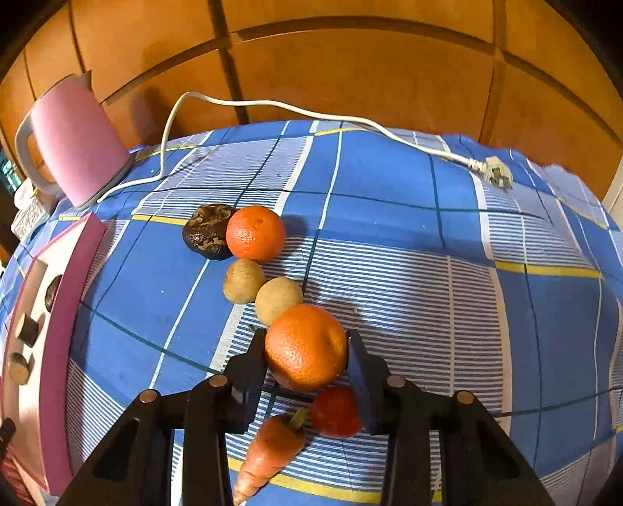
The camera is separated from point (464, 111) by 9 inches.
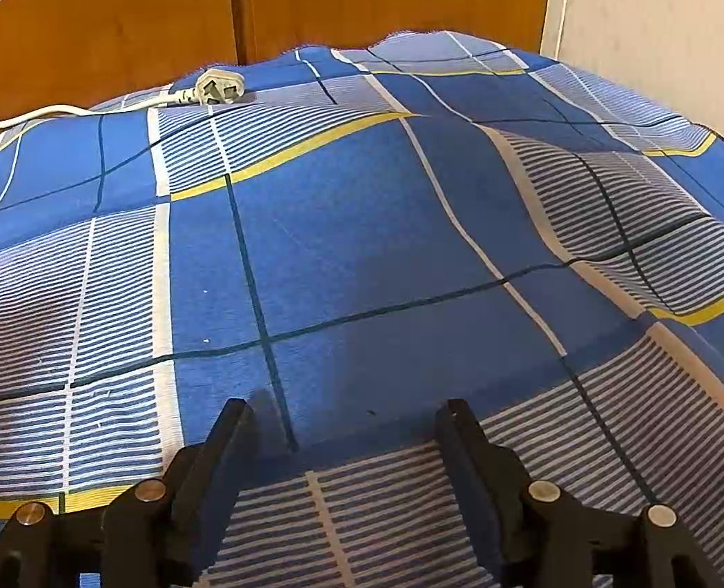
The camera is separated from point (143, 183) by 8 inches.
